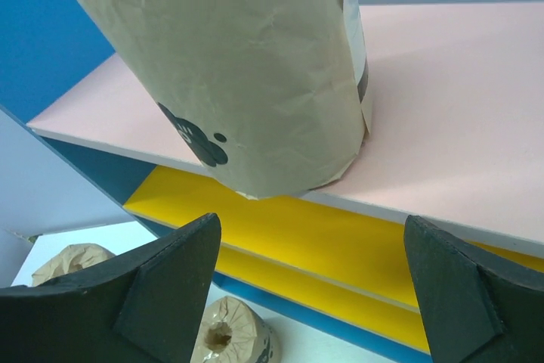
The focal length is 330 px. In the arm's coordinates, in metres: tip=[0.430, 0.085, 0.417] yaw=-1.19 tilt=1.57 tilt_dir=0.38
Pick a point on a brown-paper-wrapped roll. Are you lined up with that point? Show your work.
Brown-paper-wrapped roll: pixel (78, 256)
Where the gripper would land, going straight down: (316, 232)
Gap right in the image ≈ -0.368 m
Gap up in the image ≈ 0.119 m, ignoring height (the point only appears below the landing spot because of the viewpoint)
Image right, in the arm's axes = (cos(yaw), sin(yaw)) = (cos(-1.19), sin(-1.19)) = (0.372, -0.928)
Image up, in the arm's axes = (-sin(yaw), cos(yaw)) = (0.928, 0.372)
Move = gap right × image right + gap up × image up = -0.368 × (0.372, -0.928) + 0.119 × (0.928, 0.372) = (-0.026, 0.386) m
Goal = tip + move = (0.430, 0.085) + (-0.026, 0.386) = (0.404, 0.471) m
Distance to move = √((-0.026)² + 0.386²) = 0.387 m
Lined up (within 0.02 m)? 0.387 ≥ 0.02, so no
